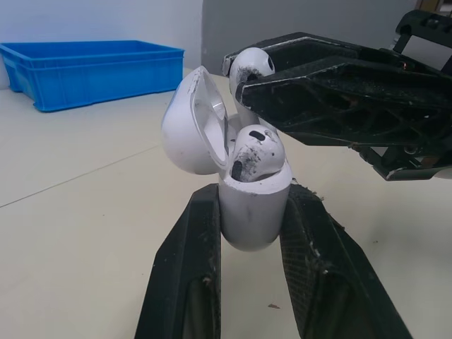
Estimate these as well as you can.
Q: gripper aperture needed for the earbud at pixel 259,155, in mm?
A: I'd put it at 14 millimetres.
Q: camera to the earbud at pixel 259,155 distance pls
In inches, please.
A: Approximately 2.8 inches.
